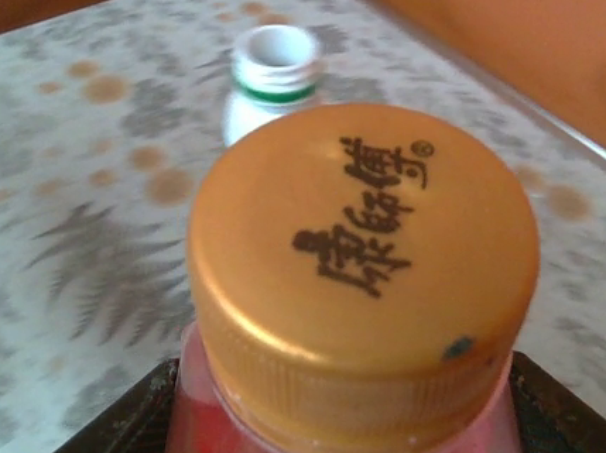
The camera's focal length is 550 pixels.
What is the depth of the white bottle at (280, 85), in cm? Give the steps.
Actual span ≈ 3.7 cm
Edge pixels: (233, 84), (315, 87)
Span in the image = √((315 − 233)² + (87 − 84)²) = 82 px
Depth = focal length × actual span ÷ span in the image = 550 × 3.7 ÷ 82 = 24.8 cm
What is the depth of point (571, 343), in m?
0.375
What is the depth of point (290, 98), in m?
0.242
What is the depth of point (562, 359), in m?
0.368
